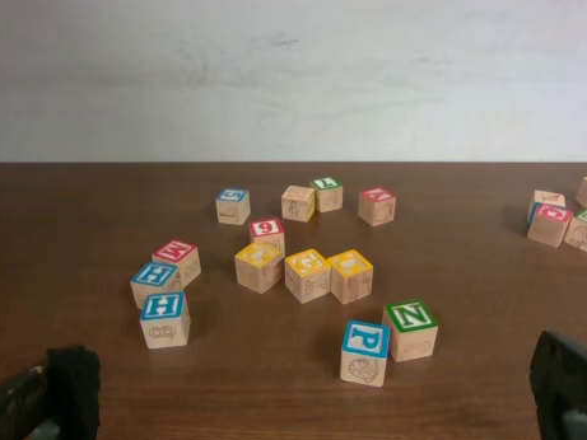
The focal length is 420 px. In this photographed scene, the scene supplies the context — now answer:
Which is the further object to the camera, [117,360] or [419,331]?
[117,360]

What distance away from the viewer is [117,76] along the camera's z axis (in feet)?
1.901

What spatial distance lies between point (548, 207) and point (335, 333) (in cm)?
27.5

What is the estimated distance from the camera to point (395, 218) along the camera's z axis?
48.0 cm

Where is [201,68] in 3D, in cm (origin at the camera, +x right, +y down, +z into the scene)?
(-12.5, -20.8, 56.7)

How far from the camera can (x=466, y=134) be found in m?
0.591

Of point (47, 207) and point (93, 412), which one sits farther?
point (47, 207)

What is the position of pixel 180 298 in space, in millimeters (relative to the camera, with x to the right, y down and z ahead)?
(-88, 61, 323)

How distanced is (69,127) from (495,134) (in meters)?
0.630

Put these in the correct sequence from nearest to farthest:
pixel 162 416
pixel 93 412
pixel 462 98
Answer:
1. pixel 93 412
2. pixel 162 416
3. pixel 462 98

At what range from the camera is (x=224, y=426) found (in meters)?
0.263

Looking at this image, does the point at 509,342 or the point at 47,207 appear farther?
the point at 47,207

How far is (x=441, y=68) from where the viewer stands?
54.7 centimetres

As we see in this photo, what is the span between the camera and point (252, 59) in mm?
557

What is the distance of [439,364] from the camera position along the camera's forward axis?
0.983 ft

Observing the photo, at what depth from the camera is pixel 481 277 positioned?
0.382 m

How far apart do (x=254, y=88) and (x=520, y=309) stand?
1.402 ft

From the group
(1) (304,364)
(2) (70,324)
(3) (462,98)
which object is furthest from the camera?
(3) (462,98)

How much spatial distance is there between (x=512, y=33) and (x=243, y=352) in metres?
0.510

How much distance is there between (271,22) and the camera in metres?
0.532

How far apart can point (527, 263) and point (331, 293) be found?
19.8cm

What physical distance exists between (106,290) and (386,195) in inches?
11.85

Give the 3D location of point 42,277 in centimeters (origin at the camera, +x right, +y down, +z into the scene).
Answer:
(-24.1, 5.6, 40.0)
